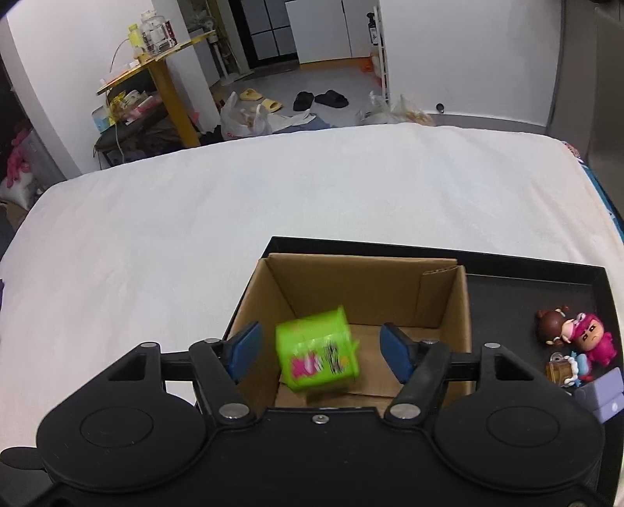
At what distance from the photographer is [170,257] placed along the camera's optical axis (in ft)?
1.301

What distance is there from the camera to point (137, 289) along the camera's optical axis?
36.9 cm

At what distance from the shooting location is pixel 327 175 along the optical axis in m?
0.447

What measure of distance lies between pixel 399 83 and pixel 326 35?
4.266ft

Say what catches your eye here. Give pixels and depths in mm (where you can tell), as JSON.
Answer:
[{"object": "green toy box", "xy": [317, 349], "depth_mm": 198}, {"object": "white-covered table", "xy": [195, 218], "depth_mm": 444}, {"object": "lilac block", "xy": [600, 393]}, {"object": "open cardboard box", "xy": [444, 296], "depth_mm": 214}, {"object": "black tray", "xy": [546, 289], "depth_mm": 251}]

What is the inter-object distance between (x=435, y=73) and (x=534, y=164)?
1032 millimetres

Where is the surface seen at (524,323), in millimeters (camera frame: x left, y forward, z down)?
(-206, 238, 66)

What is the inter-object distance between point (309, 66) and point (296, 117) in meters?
1.072

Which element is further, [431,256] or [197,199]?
[197,199]

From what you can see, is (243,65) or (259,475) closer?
(259,475)

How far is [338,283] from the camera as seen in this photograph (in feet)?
0.757

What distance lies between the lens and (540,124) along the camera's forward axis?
3.592 feet

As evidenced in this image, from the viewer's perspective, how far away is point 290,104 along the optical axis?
172.0 centimetres

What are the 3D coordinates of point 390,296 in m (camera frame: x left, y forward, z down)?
(-0.055, 0.229, 0.031)

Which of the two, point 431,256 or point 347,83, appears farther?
point 347,83

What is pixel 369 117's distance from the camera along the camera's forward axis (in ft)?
4.112

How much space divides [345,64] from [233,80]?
116.7cm

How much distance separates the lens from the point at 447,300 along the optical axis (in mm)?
215
